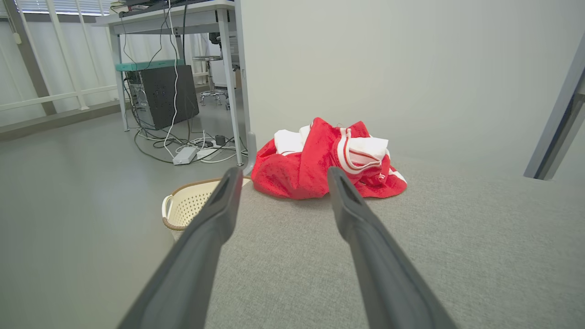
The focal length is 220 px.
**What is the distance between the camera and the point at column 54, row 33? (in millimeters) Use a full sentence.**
The point at column 54, row 33 sits 1941 millimeters from the camera.

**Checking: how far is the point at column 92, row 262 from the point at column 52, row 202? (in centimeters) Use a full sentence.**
Between the point at column 92, row 262 and the point at column 52, row 202, the distance is 57.8 centimeters.

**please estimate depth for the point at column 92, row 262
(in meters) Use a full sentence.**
Relative to the camera, the point at column 92, row 262 sits at a depth of 0.692 meters.

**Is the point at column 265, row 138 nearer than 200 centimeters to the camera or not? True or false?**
True

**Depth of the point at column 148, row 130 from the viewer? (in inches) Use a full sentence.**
From the viewpoint of this photo, the point at column 148, row 130 is 71.5 inches away.

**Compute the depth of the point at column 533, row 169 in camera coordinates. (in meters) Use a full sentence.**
The point at column 533, row 169 has a depth from the camera of 0.637 meters.

